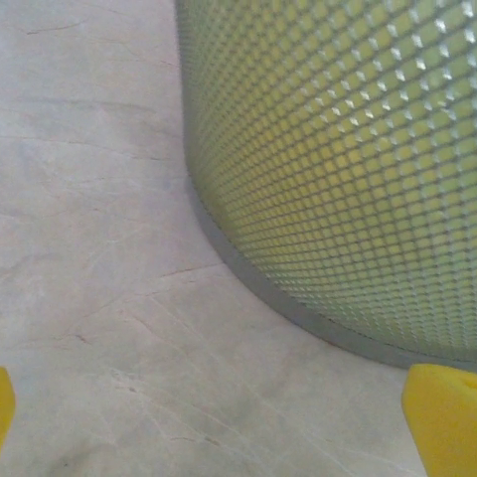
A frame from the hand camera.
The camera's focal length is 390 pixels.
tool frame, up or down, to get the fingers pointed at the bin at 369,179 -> up
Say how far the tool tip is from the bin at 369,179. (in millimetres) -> 61 millimetres
